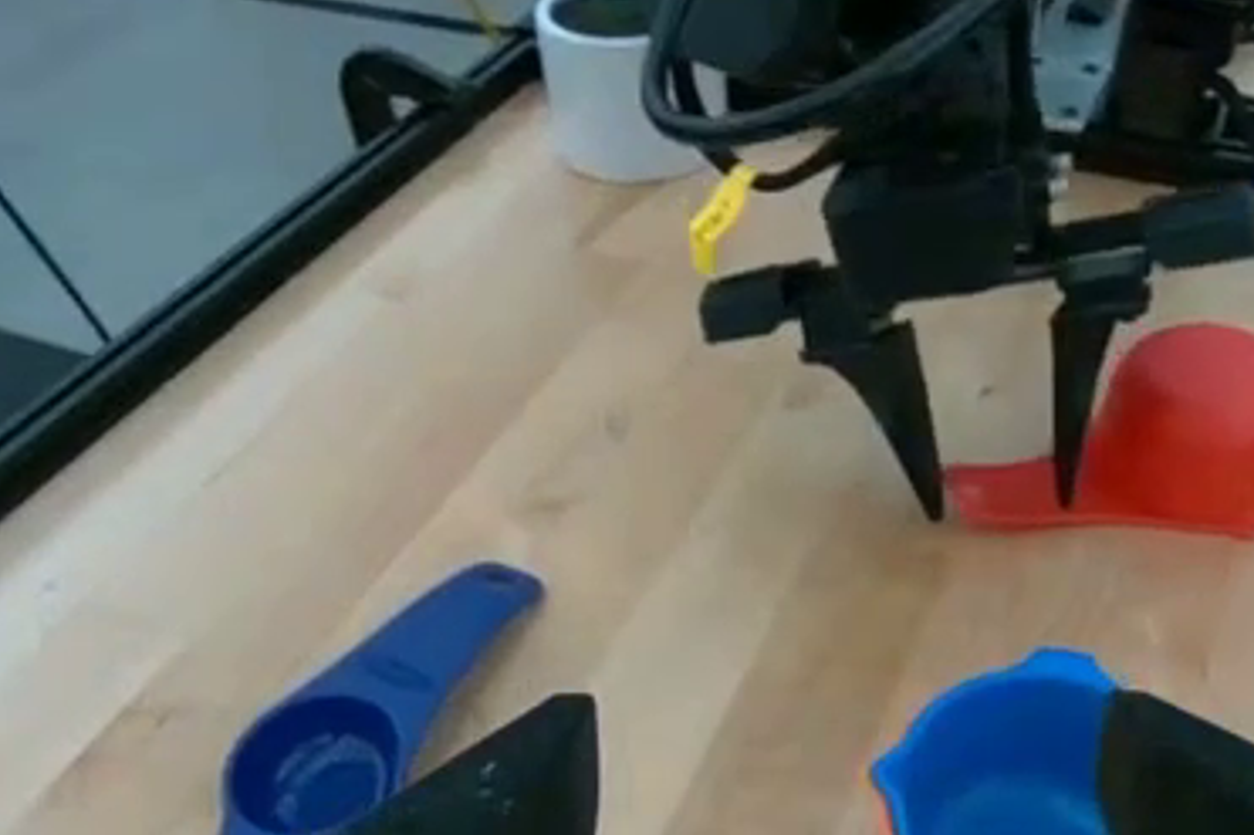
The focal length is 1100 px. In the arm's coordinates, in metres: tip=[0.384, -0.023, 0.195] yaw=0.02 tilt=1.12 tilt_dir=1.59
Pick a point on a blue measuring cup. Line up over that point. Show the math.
Blue measuring cup: pixel (319, 762)
Spot straight below the gripper: below the picture
Gap right in the picture ≈ -0.146 m
Gap up in the picture ≈ 0.131 m
Picture right, in the arm's axes = (cos(yaw), sin(yaw)) = (cos(0.02), sin(0.02)) = (1.000, 0.020)
Picture up, in the arm's axes = (-sin(yaw), cos(yaw)) = (-0.020, 1.000)
Move = gap right * picture right + gap up * picture up = -0.146 * (1.000, 0.020) + 0.131 * (-0.020, 1.000) = (-0.149, 0.128) m
New position = tip + move = (0.384, -0.023) + (-0.149, 0.128) = (0.235, 0.105) m
Length of the move = sqrt((-0.149)^2 + 0.128^2) = 0.196 m
Lined up to begin with (within 0.02 m)? 0.196 >= 0.02, so no
